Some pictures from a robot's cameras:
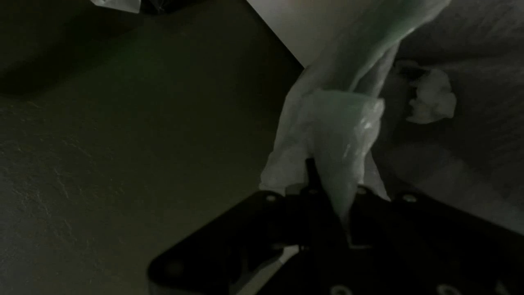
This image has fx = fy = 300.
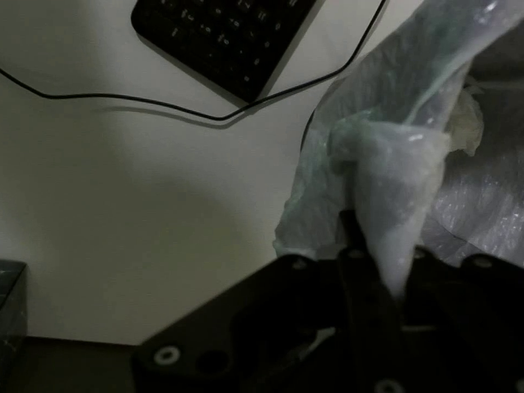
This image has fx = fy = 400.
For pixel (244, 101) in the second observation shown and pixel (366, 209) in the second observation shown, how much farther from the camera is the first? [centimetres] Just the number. 31.0
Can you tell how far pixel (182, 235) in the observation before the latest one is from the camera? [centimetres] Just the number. 48.3
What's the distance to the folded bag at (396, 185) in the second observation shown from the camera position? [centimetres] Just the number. 11.7
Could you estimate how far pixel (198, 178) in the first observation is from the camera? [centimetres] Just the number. 49.3
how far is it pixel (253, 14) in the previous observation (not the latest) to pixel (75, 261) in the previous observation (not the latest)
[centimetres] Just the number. 48.5
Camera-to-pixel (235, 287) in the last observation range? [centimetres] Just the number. 11.0
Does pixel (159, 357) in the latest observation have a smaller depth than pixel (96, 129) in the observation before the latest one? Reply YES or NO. YES.
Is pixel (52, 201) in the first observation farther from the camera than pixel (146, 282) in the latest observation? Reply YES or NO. NO.
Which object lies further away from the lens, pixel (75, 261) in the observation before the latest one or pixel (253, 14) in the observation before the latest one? pixel (253, 14) in the observation before the latest one
